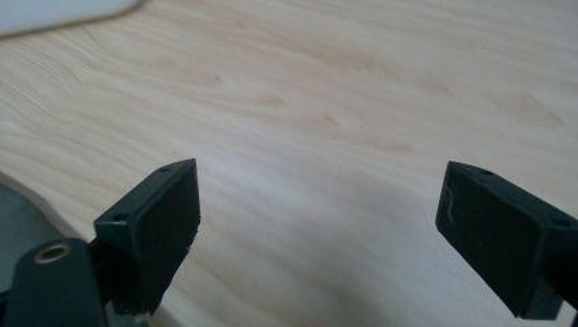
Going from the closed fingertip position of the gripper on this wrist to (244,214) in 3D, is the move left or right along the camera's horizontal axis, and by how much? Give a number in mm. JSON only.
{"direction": "left", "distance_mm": 32}

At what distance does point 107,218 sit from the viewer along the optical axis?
6.3 cm

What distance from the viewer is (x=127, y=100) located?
20.2cm

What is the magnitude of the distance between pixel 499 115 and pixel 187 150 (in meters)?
0.196

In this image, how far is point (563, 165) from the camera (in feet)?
0.540

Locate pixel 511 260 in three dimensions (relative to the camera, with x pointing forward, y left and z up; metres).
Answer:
(0.068, -0.052, -0.022)

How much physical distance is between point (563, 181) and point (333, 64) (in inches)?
6.00

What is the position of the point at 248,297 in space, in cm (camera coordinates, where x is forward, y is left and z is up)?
(13.5, 1.8, -6.1)

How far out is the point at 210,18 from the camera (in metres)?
0.250

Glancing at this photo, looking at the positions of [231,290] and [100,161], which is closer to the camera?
[231,290]

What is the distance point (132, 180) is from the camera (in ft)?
0.554

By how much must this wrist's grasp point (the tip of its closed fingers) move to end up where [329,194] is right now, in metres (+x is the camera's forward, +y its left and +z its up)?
(0.048, -0.013, -0.008)

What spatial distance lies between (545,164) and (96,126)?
10.75 inches

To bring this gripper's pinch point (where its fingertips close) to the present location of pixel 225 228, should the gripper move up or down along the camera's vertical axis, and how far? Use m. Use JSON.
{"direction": "down", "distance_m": 0.025}

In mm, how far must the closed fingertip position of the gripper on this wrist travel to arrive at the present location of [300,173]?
56

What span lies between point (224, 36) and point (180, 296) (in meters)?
0.191

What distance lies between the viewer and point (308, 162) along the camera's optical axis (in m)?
0.171

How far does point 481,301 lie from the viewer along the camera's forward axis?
13.1cm

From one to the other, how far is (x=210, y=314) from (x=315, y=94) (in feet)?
0.466

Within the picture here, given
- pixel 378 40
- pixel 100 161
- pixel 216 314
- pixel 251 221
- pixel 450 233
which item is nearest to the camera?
pixel 450 233

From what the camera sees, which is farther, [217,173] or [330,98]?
[330,98]

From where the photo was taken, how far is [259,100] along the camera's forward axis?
197mm

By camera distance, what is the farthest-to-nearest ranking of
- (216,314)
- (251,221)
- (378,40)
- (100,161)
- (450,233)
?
1. (378,40)
2. (100,161)
3. (251,221)
4. (216,314)
5. (450,233)

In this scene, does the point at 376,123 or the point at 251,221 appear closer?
the point at 251,221

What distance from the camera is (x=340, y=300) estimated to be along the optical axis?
133 mm

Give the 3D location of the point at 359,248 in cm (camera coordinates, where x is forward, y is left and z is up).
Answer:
(14.5, -3.5, -4.1)

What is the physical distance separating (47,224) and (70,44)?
0.531 feet
